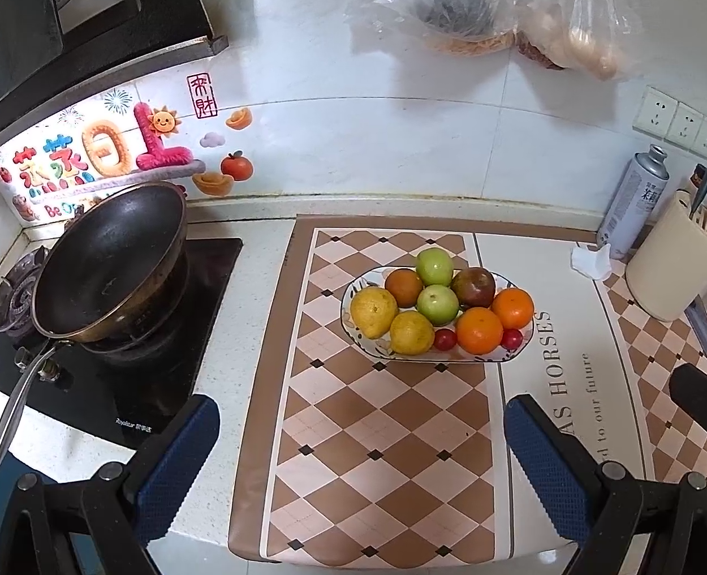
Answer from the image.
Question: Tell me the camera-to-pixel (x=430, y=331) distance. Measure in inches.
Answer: 16.5 in

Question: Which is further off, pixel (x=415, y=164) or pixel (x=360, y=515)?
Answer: pixel (x=415, y=164)

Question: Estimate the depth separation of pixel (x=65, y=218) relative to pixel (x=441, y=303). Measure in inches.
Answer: 8.9 in

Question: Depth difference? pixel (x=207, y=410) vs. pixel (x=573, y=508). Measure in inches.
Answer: 1.6 in

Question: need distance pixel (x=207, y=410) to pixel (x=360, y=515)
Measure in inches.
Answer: 12.5 in

